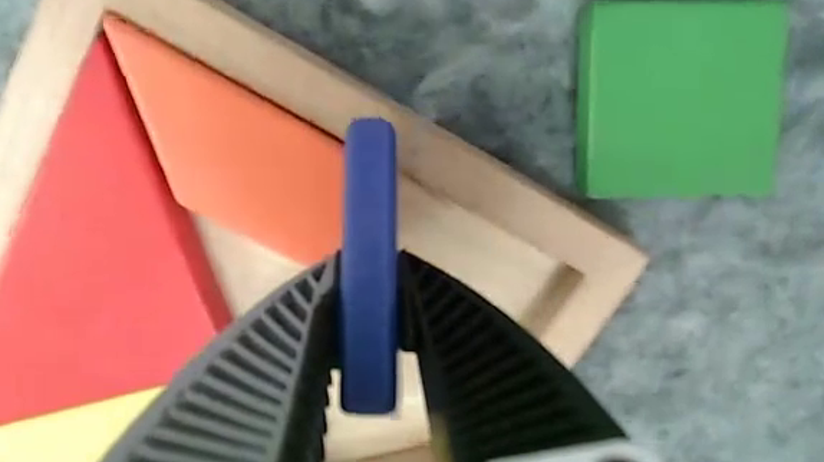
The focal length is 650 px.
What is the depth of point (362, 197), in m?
0.10
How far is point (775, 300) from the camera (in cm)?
14.2
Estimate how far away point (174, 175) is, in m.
0.12
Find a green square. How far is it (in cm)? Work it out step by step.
Position in the image: (678, 75)
Opposite edges: (577, 99), (781, 99)
Size in pixels = 781 - 577 = 204 px
Actual size ~ 3.7 cm
Depth = focal length * actual size / size in pixels = 650 * 3.7 / 204 = 11.8 cm
